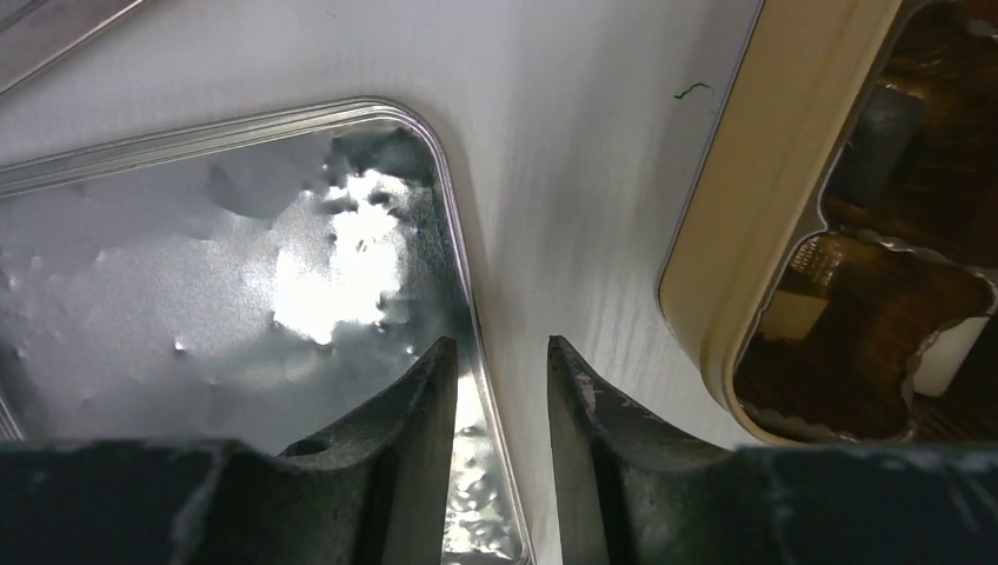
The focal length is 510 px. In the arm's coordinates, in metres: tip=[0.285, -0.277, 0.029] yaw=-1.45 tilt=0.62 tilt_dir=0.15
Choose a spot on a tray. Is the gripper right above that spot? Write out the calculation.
Tray: pixel (233, 265)
Going straight down, the gripper lands at: (501, 326)
Error right in the picture ≈ -0.087 m
Error up in the picture ≈ 0.021 m
Picture right, in the arm's axes = (cos(yaw), sin(yaw)) = (cos(-1.45), sin(-1.45)) = (0.121, -0.993)
Picture up, in the arm's axes = (-sin(yaw), cos(yaw)) = (0.993, 0.121)
Move = error right * picture right + error up * picture up = -0.087 * (0.121, -0.993) + 0.021 * (0.993, 0.121) = (0.010, 0.089) m
Target = tip + move = (0.285, -0.277) + (0.010, 0.089) = (0.295, -0.188) m
Length of the move = sqrt(0.010^2 + 0.089^2) = 0.090 m
Lined up (within 0.02 m)? 0.090 >= 0.02, so no
